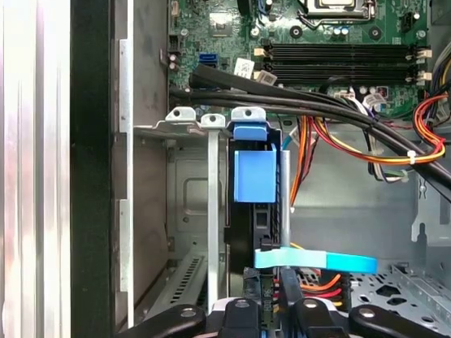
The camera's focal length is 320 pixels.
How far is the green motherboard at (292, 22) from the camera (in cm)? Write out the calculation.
Actual size ≈ 24.4 cm
Endpoints: (171, 22), (426, 22)
Size in pixels = 426 - 171 = 255 px
Distance from the camera = focal length * actual size / size in pixels = 320 * 24.4 / 255 = 30.6 cm
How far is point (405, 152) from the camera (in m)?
0.227
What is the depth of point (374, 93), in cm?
29.3
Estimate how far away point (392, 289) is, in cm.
27.6
